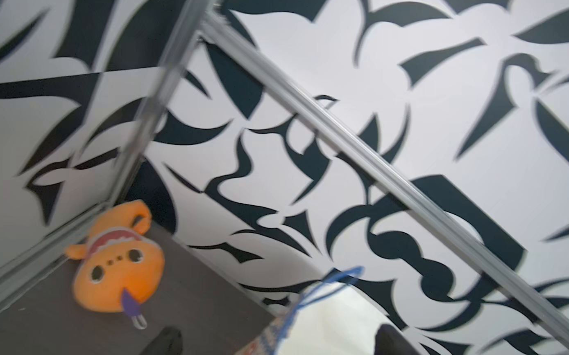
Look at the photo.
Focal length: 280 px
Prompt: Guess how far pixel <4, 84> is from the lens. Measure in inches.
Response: 10

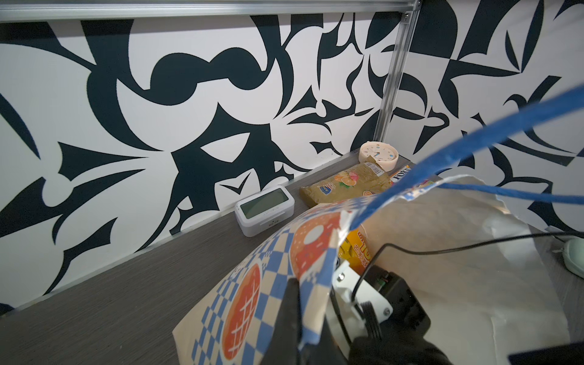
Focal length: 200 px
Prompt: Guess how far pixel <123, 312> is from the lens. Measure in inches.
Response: 14

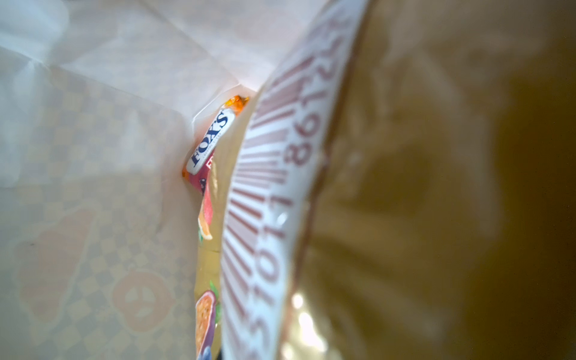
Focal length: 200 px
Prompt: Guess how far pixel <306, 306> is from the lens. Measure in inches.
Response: 2

